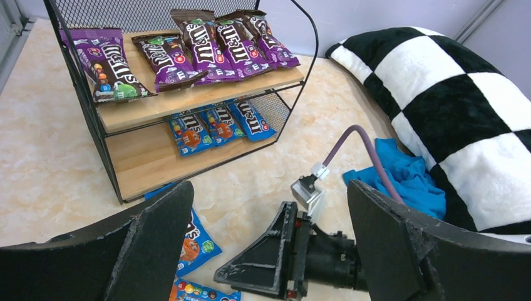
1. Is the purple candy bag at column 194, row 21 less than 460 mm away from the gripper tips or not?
yes
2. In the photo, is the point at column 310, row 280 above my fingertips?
no
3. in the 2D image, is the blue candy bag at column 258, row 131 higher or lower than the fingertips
higher
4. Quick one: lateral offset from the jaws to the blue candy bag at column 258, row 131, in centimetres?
2.1 cm to the left
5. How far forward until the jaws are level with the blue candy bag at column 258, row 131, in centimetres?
27.8 cm
